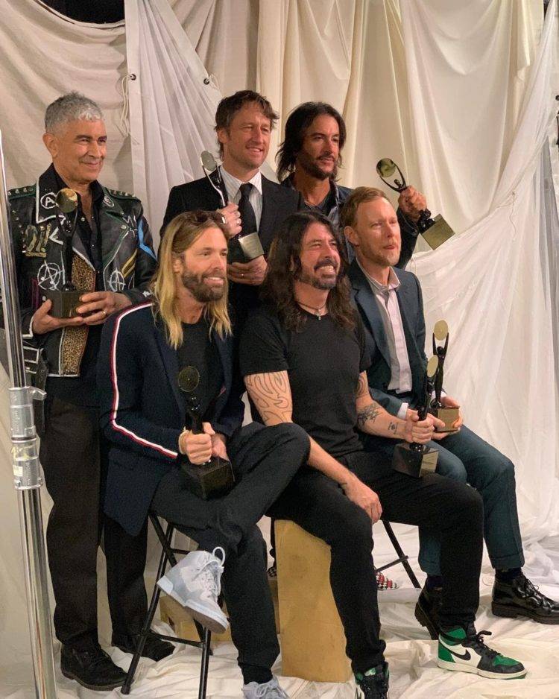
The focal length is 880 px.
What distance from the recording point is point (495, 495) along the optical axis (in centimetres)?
281

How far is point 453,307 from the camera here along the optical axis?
3.76 m

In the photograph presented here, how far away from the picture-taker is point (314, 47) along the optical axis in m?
3.58

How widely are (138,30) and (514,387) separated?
7.24ft

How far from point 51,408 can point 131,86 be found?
125 cm

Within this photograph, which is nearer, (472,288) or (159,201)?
(159,201)

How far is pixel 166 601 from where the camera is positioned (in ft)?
9.15

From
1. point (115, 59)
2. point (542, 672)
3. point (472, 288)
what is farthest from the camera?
point (472, 288)

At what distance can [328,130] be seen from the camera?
304 cm

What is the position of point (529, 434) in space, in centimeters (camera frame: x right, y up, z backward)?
(111, -37, -389)

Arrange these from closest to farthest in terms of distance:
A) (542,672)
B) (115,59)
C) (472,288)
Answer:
(542,672), (115,59), (472,288)

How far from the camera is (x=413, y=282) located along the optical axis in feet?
9.86

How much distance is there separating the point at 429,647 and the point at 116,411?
1.16 metres

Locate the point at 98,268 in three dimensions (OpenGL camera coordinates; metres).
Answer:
(-0.53, 0.23, -2.55)

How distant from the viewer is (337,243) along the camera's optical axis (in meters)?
2.66

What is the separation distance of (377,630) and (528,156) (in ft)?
7.85

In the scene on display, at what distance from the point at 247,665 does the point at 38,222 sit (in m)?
1.32

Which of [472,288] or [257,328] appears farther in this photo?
[472,288]

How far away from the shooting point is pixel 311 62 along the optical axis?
3604mm

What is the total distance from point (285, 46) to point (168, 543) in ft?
6.83

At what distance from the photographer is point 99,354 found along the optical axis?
93.6 inches

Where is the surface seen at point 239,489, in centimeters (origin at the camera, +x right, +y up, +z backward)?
(-10, -36, -227)

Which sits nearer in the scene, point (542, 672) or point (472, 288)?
point (542, 672)
